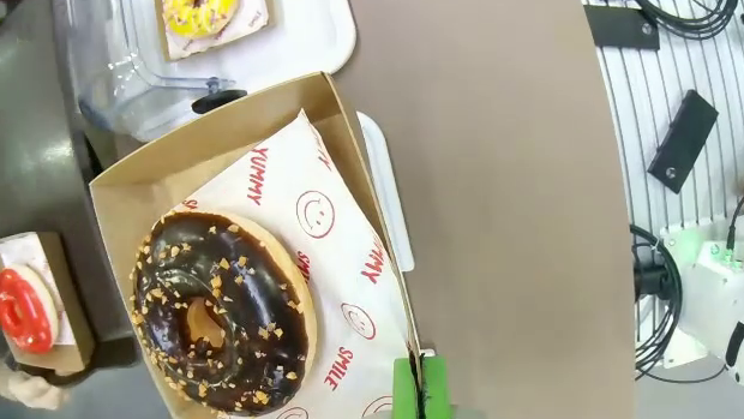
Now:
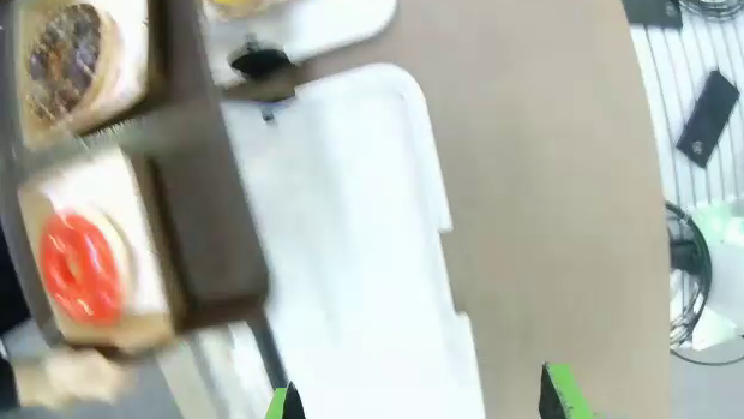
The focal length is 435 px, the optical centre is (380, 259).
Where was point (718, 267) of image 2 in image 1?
[688, 291]
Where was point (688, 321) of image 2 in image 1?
[659, 341]
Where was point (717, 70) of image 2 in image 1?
[694, 90]
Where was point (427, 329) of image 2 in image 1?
hidden
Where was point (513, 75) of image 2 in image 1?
[473, 110]
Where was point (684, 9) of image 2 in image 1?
[662, 26]
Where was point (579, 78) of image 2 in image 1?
[541, 112]
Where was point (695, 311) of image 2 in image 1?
[665, 333]
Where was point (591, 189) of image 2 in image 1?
[551, 224]
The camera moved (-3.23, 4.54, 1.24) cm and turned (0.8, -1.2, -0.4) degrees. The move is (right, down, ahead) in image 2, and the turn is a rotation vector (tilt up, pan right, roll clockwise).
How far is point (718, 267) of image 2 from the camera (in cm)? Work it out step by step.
Match in image 1: (688, 291)
Lens distortion: too large to triangulate
Estimated depth: about 50.8 cm
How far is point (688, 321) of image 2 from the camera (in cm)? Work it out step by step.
Match in image 1: (659, 341)
Lens distortion: too large to triangulate
Estimated depth: about 54.6 cm
